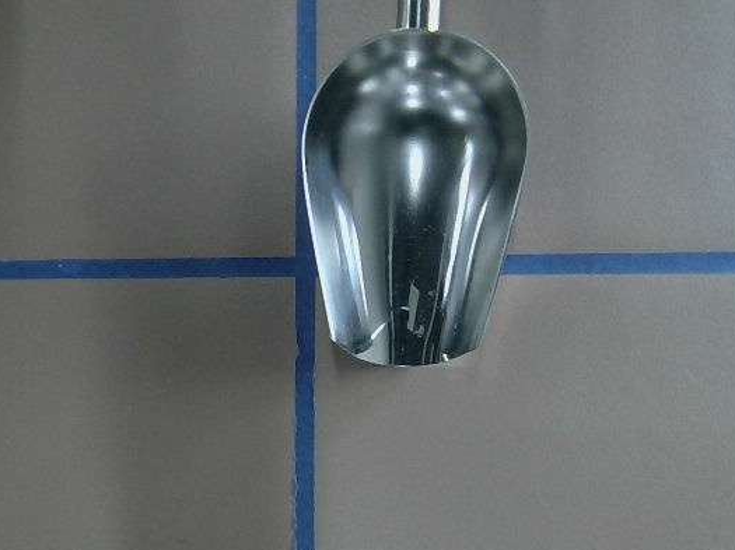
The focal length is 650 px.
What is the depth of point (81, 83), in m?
0.333
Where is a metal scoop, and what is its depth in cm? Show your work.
Position in the image: (417, 210)
Endpoints: (301, 183), (521, 183)
Apparent size = 521 − 301 = 220 px
Real size ≈ 9.6 cm
Distance = focal length × real size ÷ apparent size = 650 × 9.6 ÷ 220 = 28.4 cm
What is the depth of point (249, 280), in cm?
32.7
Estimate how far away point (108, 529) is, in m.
0.334
